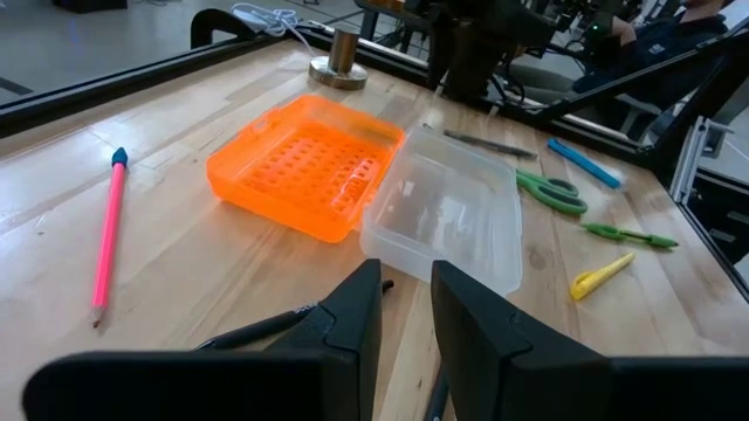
How far away along the pointing direction is the pink pencil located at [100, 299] from the gripper fingertips? I need it in mm.
Answer:
92
How far does the yellow marker sit from the gripper fingertips? I need it in mm.
Answer:
316
I need to line up with the pink pencil. How far sideways? I need it in mm. Positive means right.
Answer:
-173
